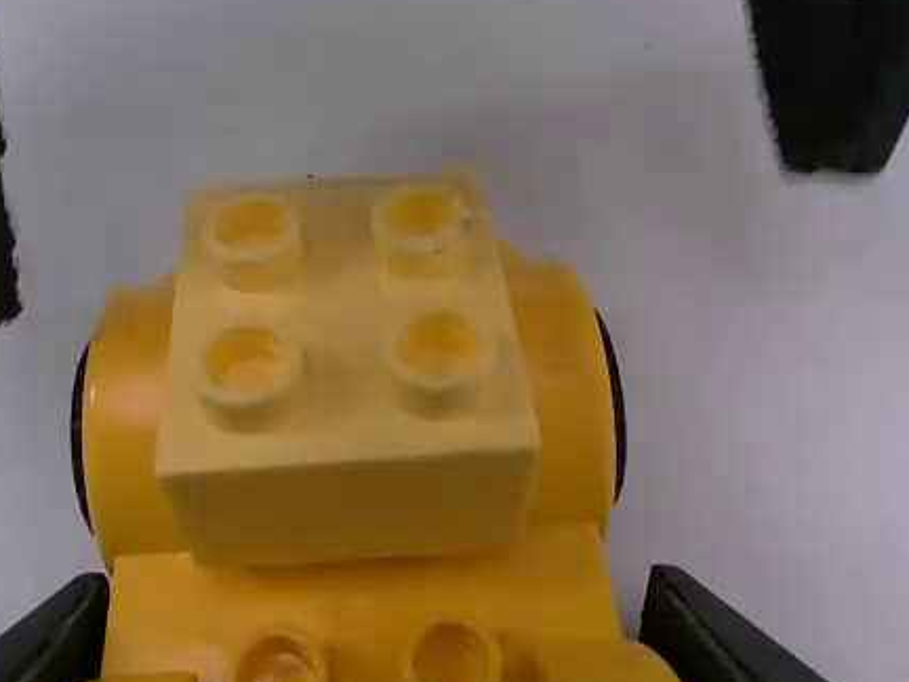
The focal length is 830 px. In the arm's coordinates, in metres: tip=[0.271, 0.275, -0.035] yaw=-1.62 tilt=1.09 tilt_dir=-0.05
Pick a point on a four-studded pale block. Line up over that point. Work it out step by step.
Four-studded pale block: pixel (348, 373)
Going straight down, the gripper lands at: (383, 619)
Error right in the picture: about -0.003 m
Error up in the picture: about 0.013 m
Picture right, in the arm's axes = (cos(yaw), sin(yaw)) = (cos(-1.62), sin(-1.62)) = (-0.049, -0.999)
Picture up, in the arm's axes = (-sin(yaw), cos(yaw)) = (0.999, -0.049)
Move = error right * picture right + error up * picture up = -0.003 * (-0.049, -0.999) + 0.013 * (0.999, -0.049) = (0.013, 0.002) m
Target = tip + move = (0.271, 0.275) + (0.013, 0.002) = (0.284, 0.277) m
Distance to move = sqrt(0.013^2 + 0.002^2) = 0.013 m
Lined up to begin with (within 0.02 m)? 0.013 < 0.02, so yes
